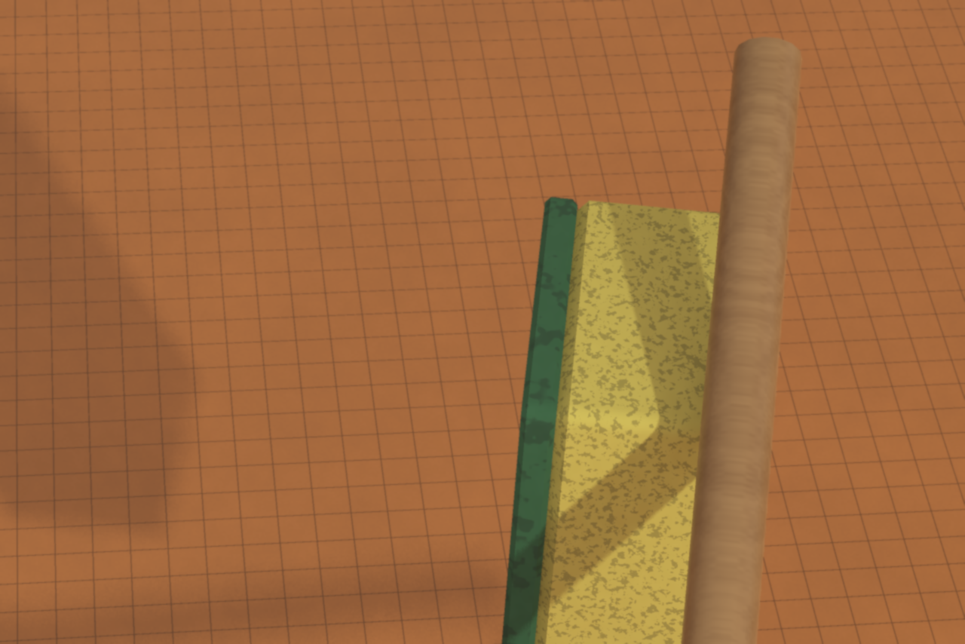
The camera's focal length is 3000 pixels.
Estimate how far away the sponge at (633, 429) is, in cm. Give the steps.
Real size ≈ 3.0 cm
Endpoints: (520, 419), (699, 435)
Size in the image = √((699 − 520)² + (435 − 419)²) = 180 px
Distance from the camera = focal length × real size ÷ size in the image = 3000 × 3.0 ÷ 180 = 50.0 cm
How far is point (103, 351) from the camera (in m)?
0.872
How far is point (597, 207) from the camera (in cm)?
54.3
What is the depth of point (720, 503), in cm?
48.1
